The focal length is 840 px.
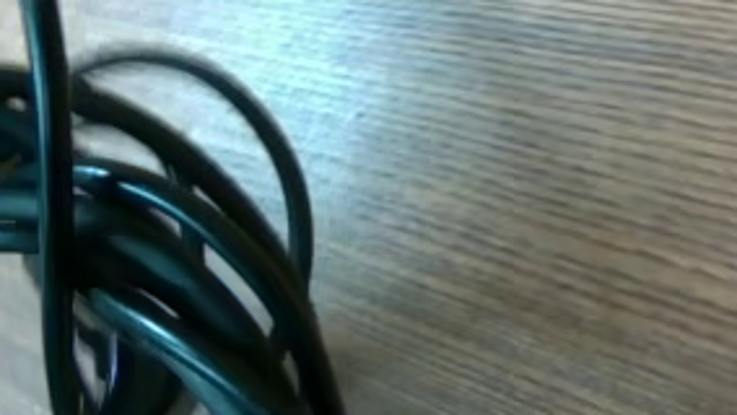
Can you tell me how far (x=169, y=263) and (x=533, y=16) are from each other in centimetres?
13.1

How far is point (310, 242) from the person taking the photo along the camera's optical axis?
211 mm

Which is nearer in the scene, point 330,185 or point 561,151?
point 561,151

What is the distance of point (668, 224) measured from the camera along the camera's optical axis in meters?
0.172

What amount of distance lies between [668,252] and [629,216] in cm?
1.1

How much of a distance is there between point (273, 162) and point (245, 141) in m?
0.013

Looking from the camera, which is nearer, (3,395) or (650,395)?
(650,395)

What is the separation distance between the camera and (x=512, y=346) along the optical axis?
0.182 metres

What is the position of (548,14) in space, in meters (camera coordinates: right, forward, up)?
(0.041, 0.194, 0.044)

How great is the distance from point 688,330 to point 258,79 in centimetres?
12.8

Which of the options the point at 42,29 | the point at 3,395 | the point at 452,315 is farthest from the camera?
the point at 3,395

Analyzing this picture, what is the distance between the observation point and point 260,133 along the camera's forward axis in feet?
0.745

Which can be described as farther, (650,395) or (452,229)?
(452,229)

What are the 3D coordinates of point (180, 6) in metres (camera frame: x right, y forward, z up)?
(-0.057, 0.253, 0.061)

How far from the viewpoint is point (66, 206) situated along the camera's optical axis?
3.52 inches

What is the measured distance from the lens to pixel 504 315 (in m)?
0.184

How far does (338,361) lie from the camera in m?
0.202

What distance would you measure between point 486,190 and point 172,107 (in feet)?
0.336

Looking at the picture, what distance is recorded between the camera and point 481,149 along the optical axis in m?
0.195

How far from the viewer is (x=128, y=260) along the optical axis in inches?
3.54

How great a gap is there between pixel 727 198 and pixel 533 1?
63 mm

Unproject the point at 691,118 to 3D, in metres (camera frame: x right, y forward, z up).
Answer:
(0.066, 0.174, 0.018)

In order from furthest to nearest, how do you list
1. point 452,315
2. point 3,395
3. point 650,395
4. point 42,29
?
point 3,395 → point 452,315 → point 650,395 → point 42,29
